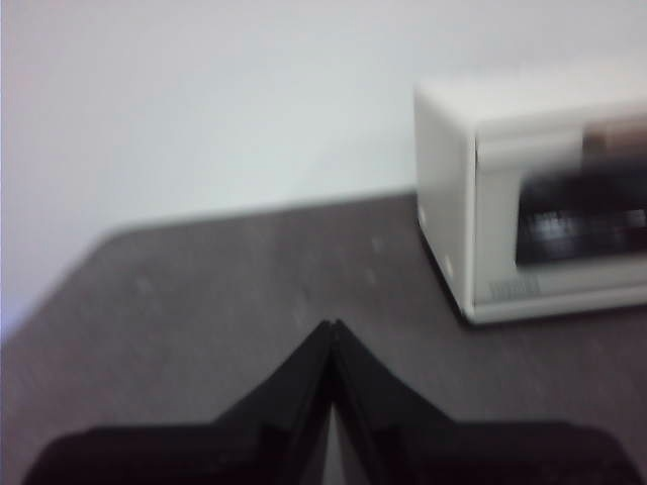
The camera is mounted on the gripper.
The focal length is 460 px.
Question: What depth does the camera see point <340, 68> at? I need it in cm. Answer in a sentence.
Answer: The depth of point <340, 68> is 66.5 centimeters.

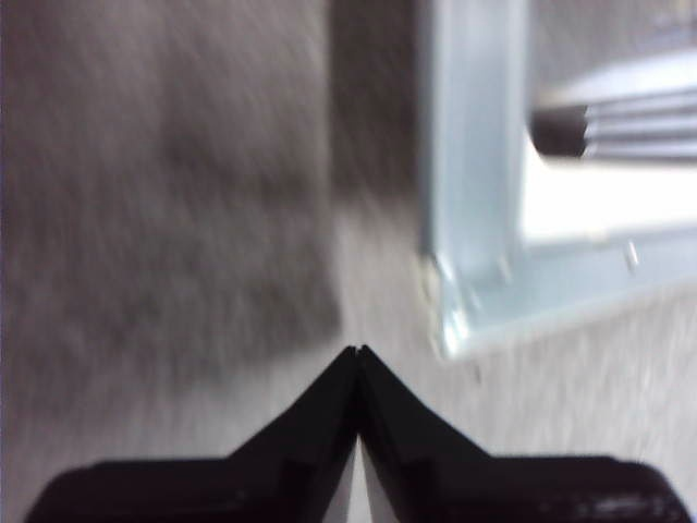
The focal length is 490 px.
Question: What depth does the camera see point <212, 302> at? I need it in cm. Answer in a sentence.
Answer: The depth of point <212, 302> is 12.3 centimeters.

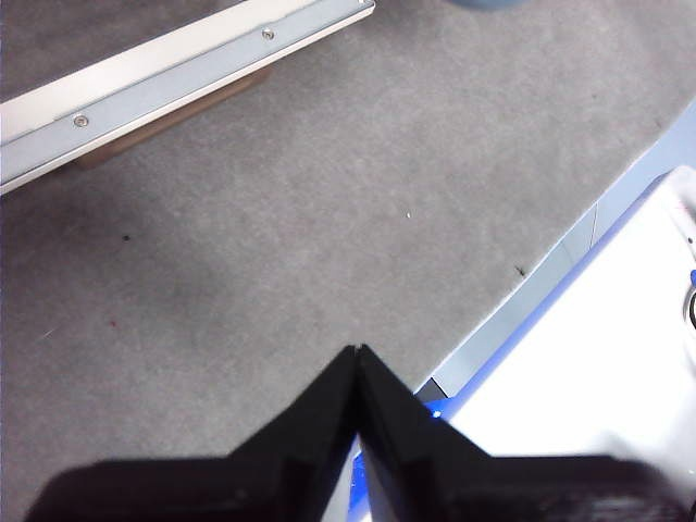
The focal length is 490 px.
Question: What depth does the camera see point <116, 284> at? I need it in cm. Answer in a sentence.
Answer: The depth of point <116, 284> is 27.5 centimeters.

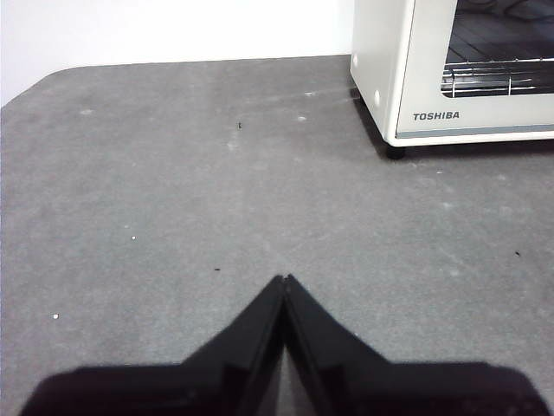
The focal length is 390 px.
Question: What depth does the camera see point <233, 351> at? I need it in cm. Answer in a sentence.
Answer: The depth of point <233, 351> is 8.3 centimeters.

